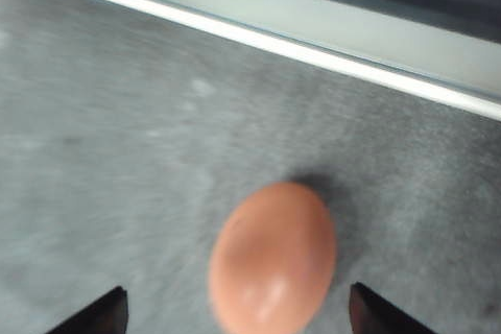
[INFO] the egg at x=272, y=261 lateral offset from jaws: right: 11 mm
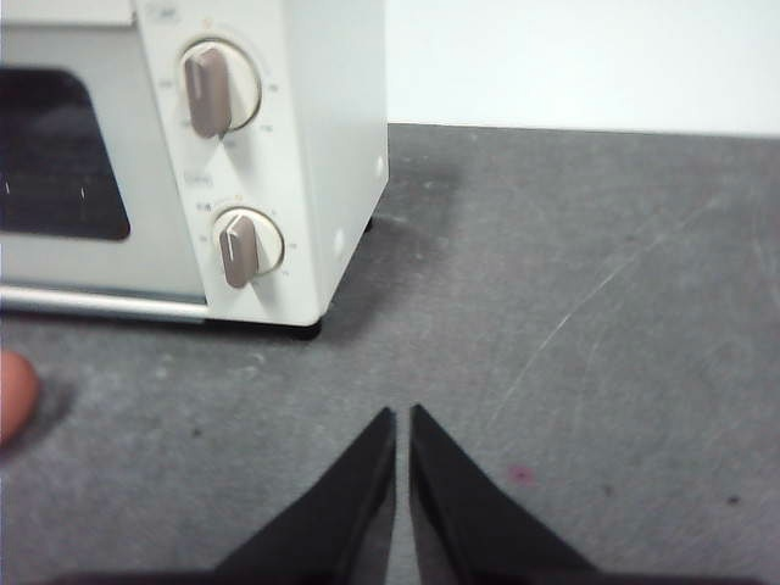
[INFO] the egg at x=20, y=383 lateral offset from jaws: left: 184 mm
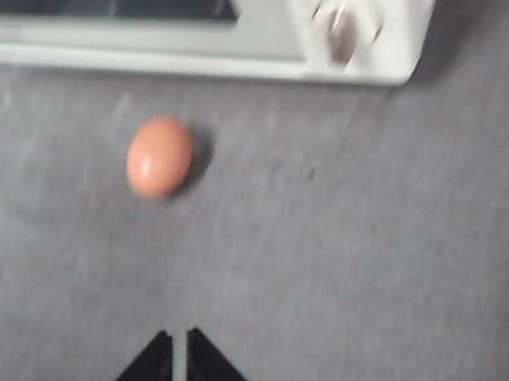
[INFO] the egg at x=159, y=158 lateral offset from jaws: left: 12 mm
